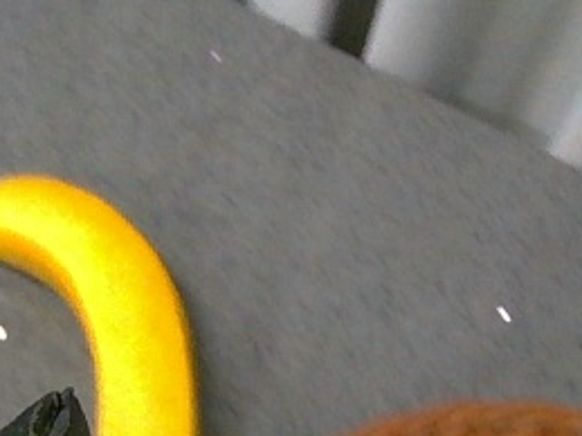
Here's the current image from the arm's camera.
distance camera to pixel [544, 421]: 28.2cm
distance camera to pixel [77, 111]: 43.0cm
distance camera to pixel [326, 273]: 39.4cm
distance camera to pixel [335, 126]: 45.7cm
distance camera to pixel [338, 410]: 34.9cm
